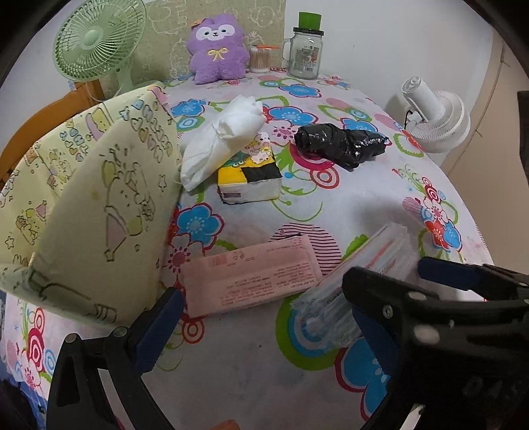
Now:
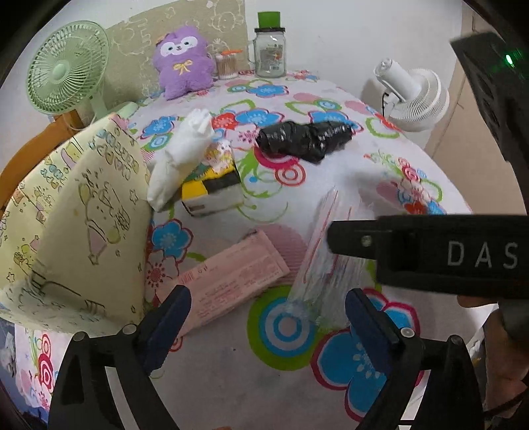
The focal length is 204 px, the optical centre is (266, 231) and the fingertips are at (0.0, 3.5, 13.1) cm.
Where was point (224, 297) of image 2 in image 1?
[253, 291]
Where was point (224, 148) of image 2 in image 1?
[263, 140]
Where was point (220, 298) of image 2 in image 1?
[249, 290]
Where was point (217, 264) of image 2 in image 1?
[253, 255]
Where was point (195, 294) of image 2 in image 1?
[223, 279]
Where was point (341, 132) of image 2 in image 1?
[376, 143]
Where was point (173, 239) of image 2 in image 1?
[201, 223]
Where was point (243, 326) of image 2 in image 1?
[271, 323]
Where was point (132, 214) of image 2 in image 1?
[158, 202]
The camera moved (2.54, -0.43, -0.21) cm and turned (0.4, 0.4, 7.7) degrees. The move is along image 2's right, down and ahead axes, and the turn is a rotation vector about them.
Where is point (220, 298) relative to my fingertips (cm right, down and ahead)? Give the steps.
In image 1: (249, 290)
Lens distortion: too large to triangulate
Depth by eye ≈ 12.6 cm
Right of the camera ≈ -3.0 cm
Down from the camera ≈ 4.4 cm
From the fingertips = (right, down, depth) - fingertips = (-3.0, 4.4, 12.6) - (0.0, 3.5, 13.1) = (-3.0, 0.9, -0.5) cm
Between the fingers? maybe
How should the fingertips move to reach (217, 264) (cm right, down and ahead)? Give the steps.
In image 1: (253, 255)
Lens distortion: small
Without the rotation = (253, 255) rotated by (-0.4, -0.4, -7.7) degrees = (255, 258)
Shift in x = 255 - 217 = 38 px
Pixels from centre = 255 - 266 = -11 px
Depth = (focal length · move right - pixels from centre · move ahead) / shift = (204 · 2.54 - (-11) · (-0.21)) / 38 = (518.16 - 2.31) / 38 = 515.85 / 38 = 13.6 cm
Right of the camera ≈ -3.4 cm
Down from the camera ≈ 2.3 cm
From the fingertips = (right, down, depth) - fingertips = (-3.4, 2.3, 13.6) - (0.0, 3.5, 13.1) = (-3.4, -1.2, 0.5) cm
Between the fingers? maybe
